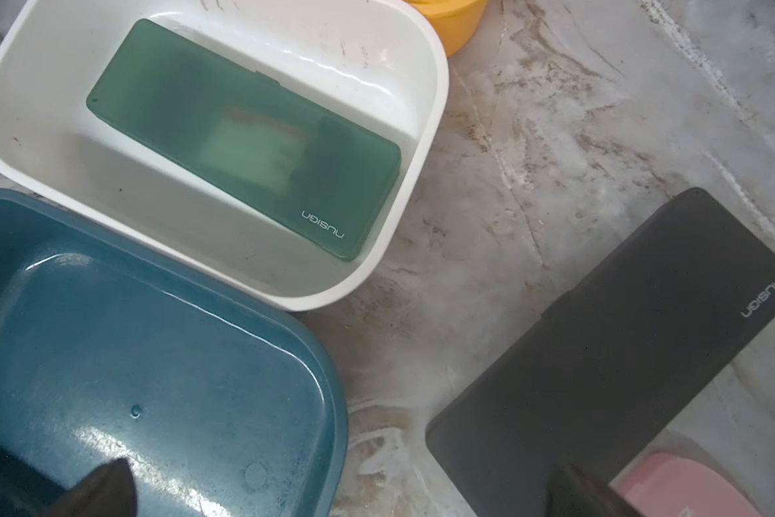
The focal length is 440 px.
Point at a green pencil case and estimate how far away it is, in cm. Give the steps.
Position in the image: (305, 165)
Opposite edges: (216, 186), (276, 81)
Span in pixels = √((276 - 216)² + (186 - 81)²) = 121 px
True span ≈ 7.0 cm
Depth = focal length × true span / span in pixels = 440 × 7.0 / 121 = 25.5 cm
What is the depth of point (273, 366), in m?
0.255
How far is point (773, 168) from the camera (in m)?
0.261
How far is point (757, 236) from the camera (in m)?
0.254
